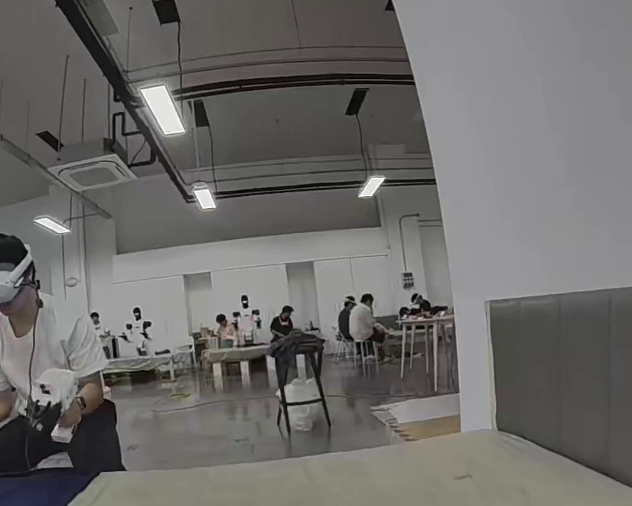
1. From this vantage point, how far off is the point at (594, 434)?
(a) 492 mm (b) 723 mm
(b) 723 mm
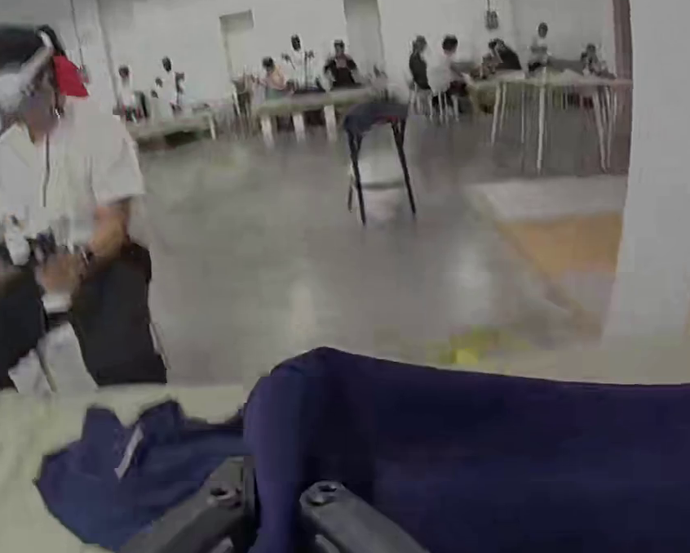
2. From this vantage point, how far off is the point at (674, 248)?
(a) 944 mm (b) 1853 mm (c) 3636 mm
(a) 944 mm
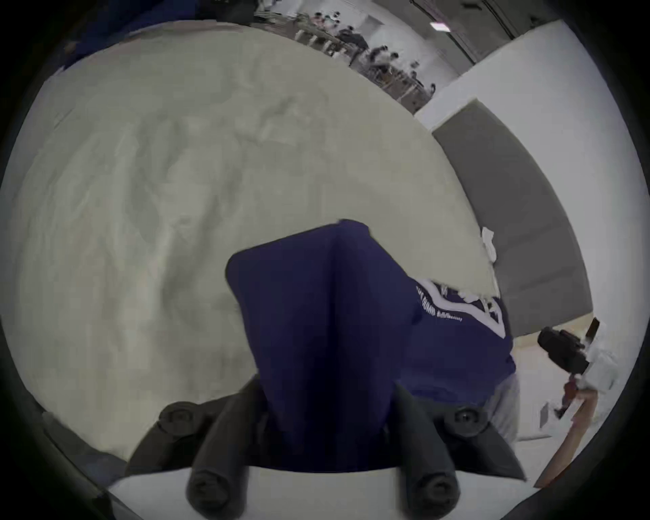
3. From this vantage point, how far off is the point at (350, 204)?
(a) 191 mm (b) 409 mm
(a) 191 mm
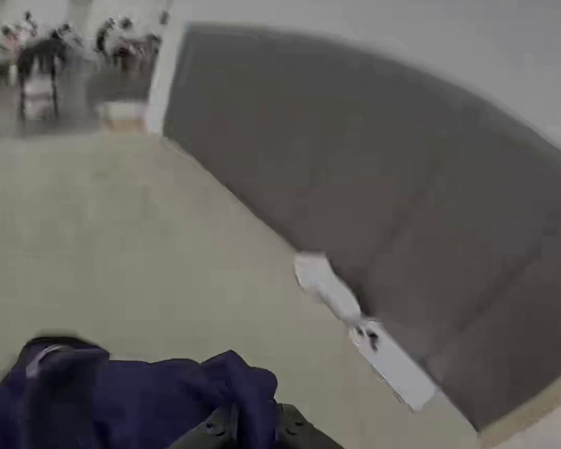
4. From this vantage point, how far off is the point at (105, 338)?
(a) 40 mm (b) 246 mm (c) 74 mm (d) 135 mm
(b) 246 mm
